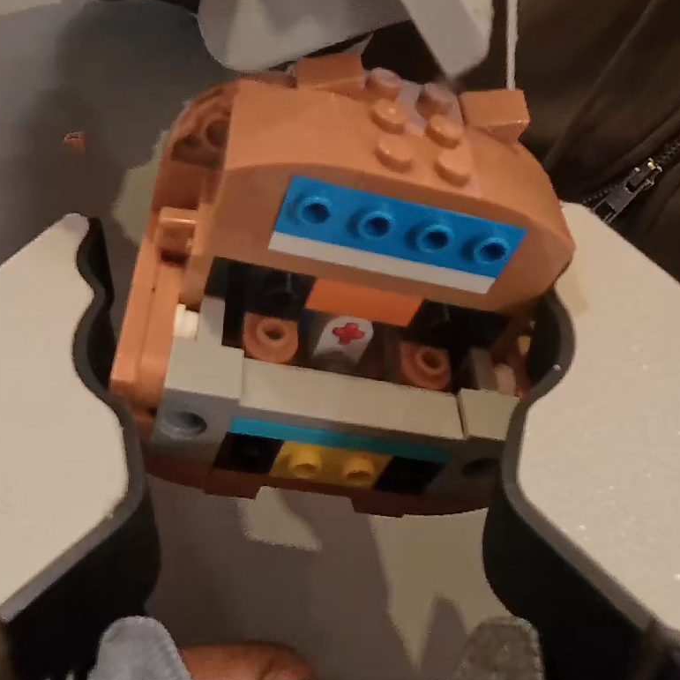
### Is the gap between the camera and the spot at (124, 221) smaller than 0.6 m? (yes/no)
yes

### I'd like the distance from the camera to the brown lego model at (358, 293).
0.099 m

### Find the distance between the spot at (412, 497) and the camera.
0.116 m

### How far away from the viewer does the spot at (43, 270) sit?
0.104 m

### Which of the two, the spot at (276, 499) or the spot at (652, 207), is further from the camera?
the spot at (652, 207)

### the camera and the spot at (380, 386) less than 0.2 m apart? (yes/no)
yes

### How far from the camera would you say the spot at (178, 284) is?
0.100 m

### Not the pixel distance, the real one: how far is the spot at (652, 207) from the brown lego model at (358, 293)?
0.243 m

